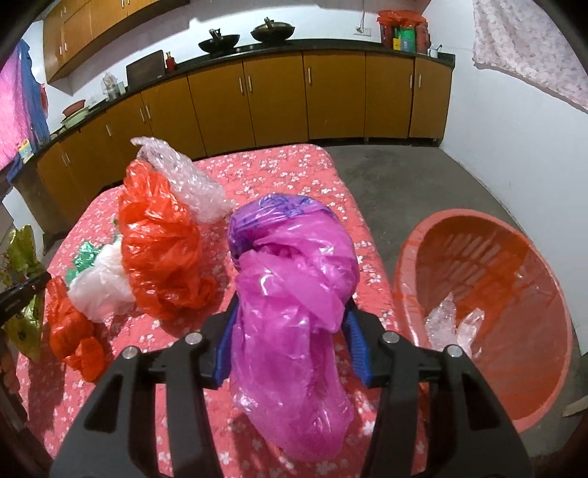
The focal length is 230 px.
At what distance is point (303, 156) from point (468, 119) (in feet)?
5.22

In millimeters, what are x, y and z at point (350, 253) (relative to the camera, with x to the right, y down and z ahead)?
(24, 6, 93)

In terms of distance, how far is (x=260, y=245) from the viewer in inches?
4.13

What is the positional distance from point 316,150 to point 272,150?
0.08m

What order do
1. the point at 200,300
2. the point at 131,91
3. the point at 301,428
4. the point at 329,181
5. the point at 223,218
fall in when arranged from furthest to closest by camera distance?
the point at 131,91
the point at 329,181
the point at 223,218
the point at 200,300
the point at 301,428

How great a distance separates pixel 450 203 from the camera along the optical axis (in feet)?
3.32

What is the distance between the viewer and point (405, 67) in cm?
106.3

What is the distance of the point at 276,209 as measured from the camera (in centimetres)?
10.9

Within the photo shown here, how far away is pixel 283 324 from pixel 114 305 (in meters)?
0.19

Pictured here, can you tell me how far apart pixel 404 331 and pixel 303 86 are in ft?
4.89

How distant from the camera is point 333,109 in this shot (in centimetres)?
132.6

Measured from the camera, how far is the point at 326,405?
8.0 cm

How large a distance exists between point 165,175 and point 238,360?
17.6 centimetres

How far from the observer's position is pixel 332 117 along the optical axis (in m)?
1.36

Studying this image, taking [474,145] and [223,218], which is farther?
[474,145]

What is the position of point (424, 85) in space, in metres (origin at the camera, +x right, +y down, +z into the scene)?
(0.943, -1.111, 1.130)

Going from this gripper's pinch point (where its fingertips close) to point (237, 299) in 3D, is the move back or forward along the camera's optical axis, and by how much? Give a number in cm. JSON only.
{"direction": "back", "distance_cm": 2.9}

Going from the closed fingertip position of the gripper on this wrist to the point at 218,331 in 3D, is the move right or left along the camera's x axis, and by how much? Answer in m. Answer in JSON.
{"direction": "left", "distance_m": 0.031}

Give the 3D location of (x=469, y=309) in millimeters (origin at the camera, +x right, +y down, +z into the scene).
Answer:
(305, 120, 289)

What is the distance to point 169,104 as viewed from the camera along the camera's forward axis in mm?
1169

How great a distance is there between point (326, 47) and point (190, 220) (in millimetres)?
1475

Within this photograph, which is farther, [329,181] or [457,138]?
[457,138]

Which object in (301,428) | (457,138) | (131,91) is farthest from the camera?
(457,138)

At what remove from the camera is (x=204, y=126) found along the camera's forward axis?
133.6 cm

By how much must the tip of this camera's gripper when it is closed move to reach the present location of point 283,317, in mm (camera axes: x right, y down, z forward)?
(-5, -8, -50)

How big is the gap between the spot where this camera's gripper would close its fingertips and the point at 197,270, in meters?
0.08
